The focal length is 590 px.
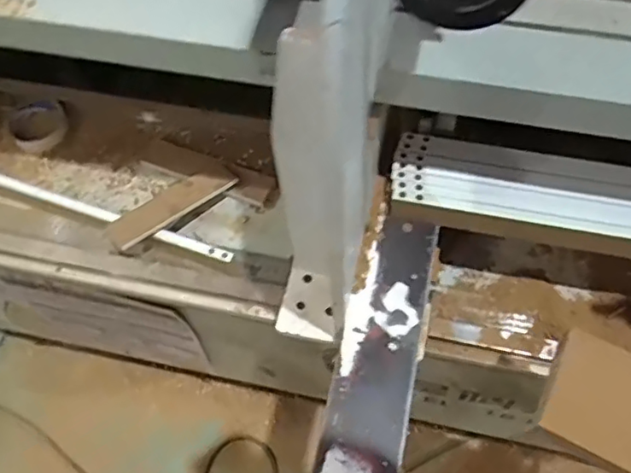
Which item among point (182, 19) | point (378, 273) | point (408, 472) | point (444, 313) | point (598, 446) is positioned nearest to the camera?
point (598, 446)

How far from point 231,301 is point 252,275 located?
49 millimetres

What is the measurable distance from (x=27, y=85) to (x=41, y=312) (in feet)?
1.226

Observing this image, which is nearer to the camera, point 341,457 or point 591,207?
point 341,457

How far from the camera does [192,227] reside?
2.605 ft

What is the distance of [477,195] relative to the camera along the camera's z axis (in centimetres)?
61.2

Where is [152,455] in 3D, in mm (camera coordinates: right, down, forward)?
(-318, 428, 1165)

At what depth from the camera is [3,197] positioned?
2.730ft

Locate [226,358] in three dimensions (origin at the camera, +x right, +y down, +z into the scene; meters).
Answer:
(-0.151, 0.207, 1.011)

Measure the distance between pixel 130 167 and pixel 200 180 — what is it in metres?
0.125

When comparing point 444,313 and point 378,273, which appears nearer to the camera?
point 378,273

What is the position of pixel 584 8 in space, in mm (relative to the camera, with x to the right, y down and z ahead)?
(238, -201, 521)

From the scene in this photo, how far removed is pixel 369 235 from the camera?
648 mm

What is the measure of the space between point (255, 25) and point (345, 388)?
0.349 meters

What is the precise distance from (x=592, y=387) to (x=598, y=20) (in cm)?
32.9

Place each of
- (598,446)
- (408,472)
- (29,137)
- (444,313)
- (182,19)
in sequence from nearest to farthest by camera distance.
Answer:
(598,446), (182,19), (444,313), (29,137), (408,472)

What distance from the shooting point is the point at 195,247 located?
0.739 meters

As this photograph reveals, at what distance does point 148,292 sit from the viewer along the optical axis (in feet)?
2.483

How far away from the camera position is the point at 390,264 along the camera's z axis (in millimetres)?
628

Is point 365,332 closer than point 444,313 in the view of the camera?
Yes

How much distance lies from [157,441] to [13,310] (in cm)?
37.5

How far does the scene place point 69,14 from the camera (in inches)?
22.94

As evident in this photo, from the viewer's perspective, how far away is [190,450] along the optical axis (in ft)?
3.809
